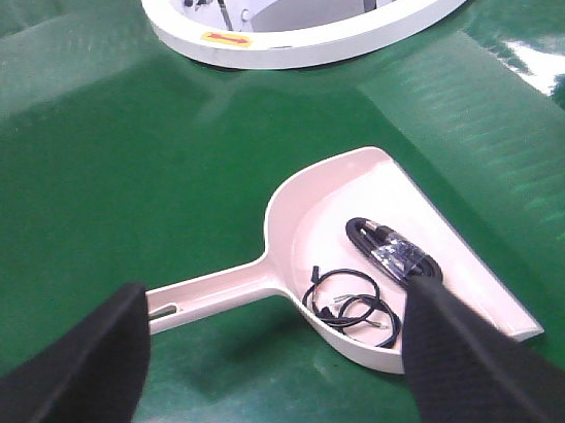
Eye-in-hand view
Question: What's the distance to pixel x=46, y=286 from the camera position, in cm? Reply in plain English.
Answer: I'd estimate 51.2 centimetres.

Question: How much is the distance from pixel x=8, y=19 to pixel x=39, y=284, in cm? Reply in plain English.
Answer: ~64.9 centimetres

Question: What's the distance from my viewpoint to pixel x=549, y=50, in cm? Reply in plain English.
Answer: The depth is 58.1 centimetres.

